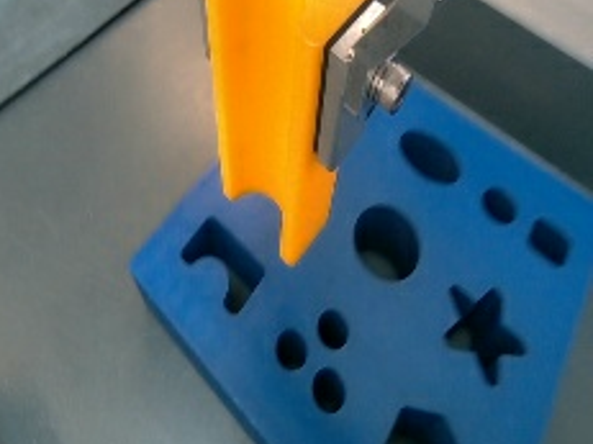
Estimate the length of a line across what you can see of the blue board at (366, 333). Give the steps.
Real size ≈ 24.9 cm
Edges: (246, 428), (564, 180)
Size in the image = √((564 − 246)² + (428 − 180)²) = 403 px
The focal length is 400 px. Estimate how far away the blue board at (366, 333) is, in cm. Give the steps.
Distance from the camera = focal length × real size / size in the image = 400 × 24.9 / 403 = 24.7 cm
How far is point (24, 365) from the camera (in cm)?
28.0
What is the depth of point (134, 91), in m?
0.399
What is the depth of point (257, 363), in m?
0.229
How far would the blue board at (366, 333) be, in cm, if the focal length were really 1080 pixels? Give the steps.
Distance from the camera = focal length × real size / size in the image = 1080 × 24.9 / 403 = 66.7 cm
